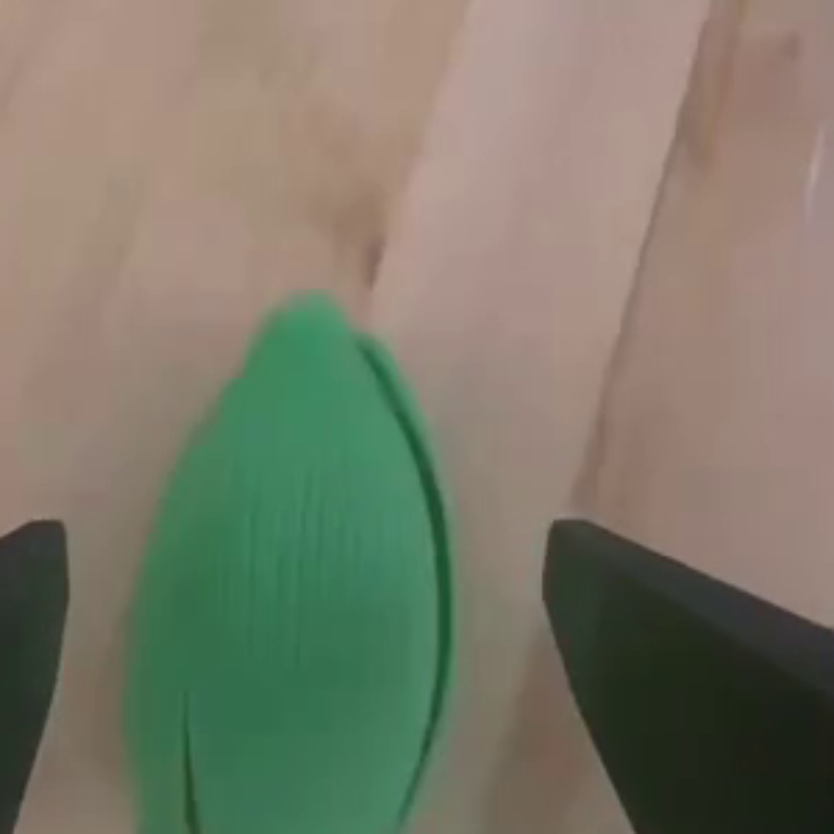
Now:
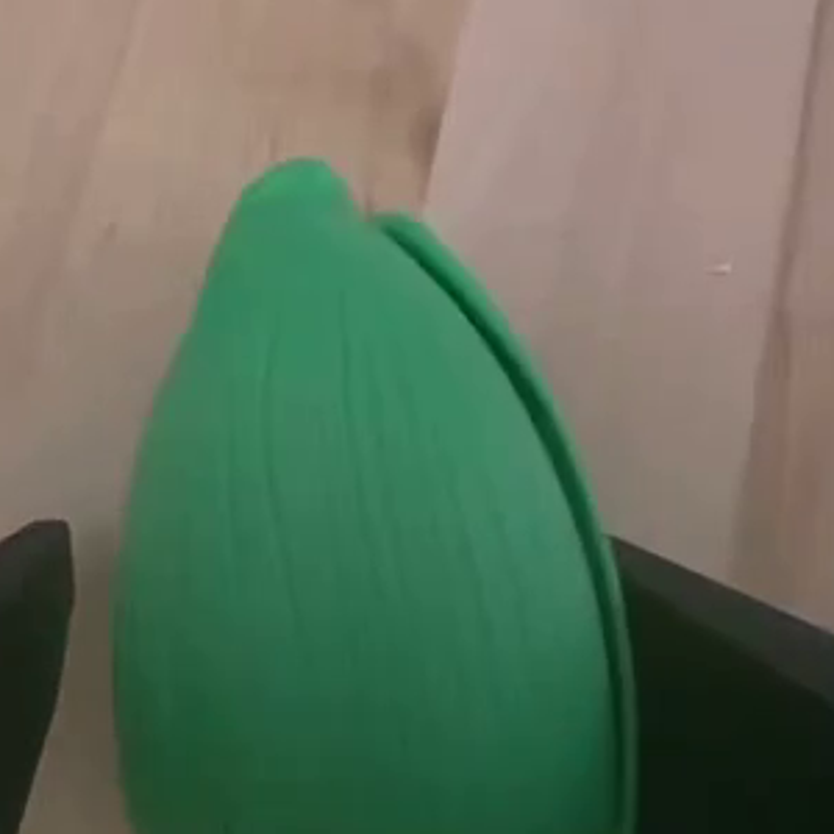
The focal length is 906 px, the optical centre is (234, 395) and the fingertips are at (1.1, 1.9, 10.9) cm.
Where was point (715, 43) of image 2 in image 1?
[584, 211]
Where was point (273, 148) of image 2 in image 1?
[264, 255]
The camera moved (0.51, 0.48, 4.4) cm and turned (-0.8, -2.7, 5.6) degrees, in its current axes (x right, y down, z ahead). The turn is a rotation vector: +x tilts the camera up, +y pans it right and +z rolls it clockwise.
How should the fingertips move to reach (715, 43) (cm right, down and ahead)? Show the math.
In image 1: (584, 211)
Lens distortion: small
With the camera's turn undone = (584, 211) rotated by (0.8, 2.7, -5.6) degrees = (614, 158)
Parallax in y = 158 - 43 = 115 px
Pixels from centre = 158 - 395 = -237 px
Depth = (focal length * move down - pixels from centre * move ahead) / parallax = (906 * 0.48 - (-237) * 4.4) / 115 = (434.88 - (-1042.8)) / 115 = 1477.68 / 115 = 12.8 cm
Right of the camera = (x - centre x) * depth / focal length = (715 - 234) * 12.8 / 906 = 6.8 cm
Down from the camera = (y - centre y) * depth / focal length = (43 - 395) * 12.8 / 906 = -5.0 cm
From the fingertips = (right, down, depth) - fingertips = (6.8, -5.0, 12.8) - (1.1, 1.9, 10.9) = (5.7, -6.9, 1.9) cm
Between the fingers? no
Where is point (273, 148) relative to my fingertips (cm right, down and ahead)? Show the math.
In image 1: (264, 255)
Lens distortion: small
With the camera's turn undone = (264, 255) rotated by (0.8, 2.7, -5.6) degrees = (292, 237)
Parallax in y = 237 - 148 = 89 px
Pixels from centre = 237 - 395 = -158 px
Depth = (focal length * move down - pixels from centre * move ahead) / parallax = (906 * 0.48 - (-158) * 4.4) / 89 = (434.88 - (-695.2)) / 89 = 1130.08 / 89 = 12.7 cm
Right of the camera = (x - centre x) * depth / focal length = (273 - 234) * 12.7 / 906 = 0.5 cm
Down from the camera = (y - centre y) * depth / focal length = (148 - 395) * 12.7 / 906 = -3.5 cm
From the fingertips = (right, down, depth) - fingertips = (0.5, -3.5, 12.7) - (1.1, 1.9, 10.9) = (-0.6, -5.4, 1.8) cm
Between the fingers? no
